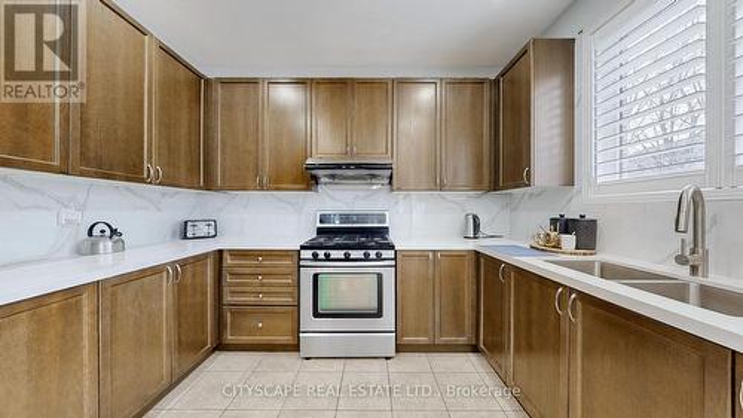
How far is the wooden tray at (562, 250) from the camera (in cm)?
221.5
